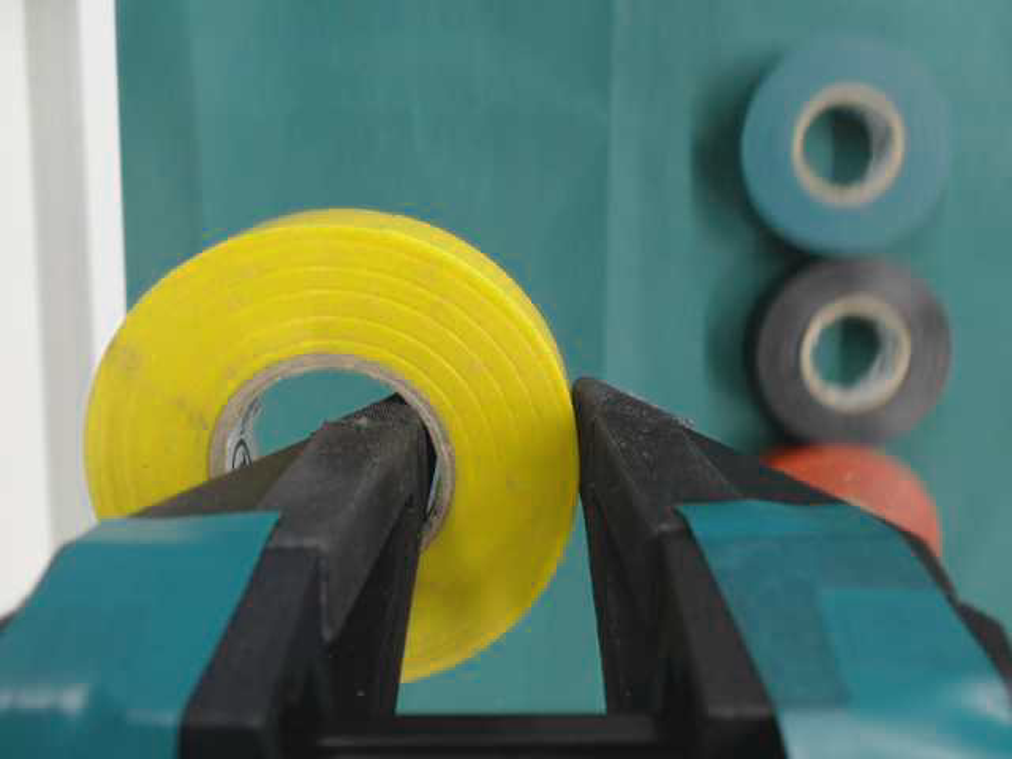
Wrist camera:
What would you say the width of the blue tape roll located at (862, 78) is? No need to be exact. around 7 centimeters
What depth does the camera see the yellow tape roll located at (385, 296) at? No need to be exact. around 12 centimeters
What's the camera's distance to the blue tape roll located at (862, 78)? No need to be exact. around 33 centimeters
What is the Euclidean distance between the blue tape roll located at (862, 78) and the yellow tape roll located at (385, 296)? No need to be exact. around 27 centimeters
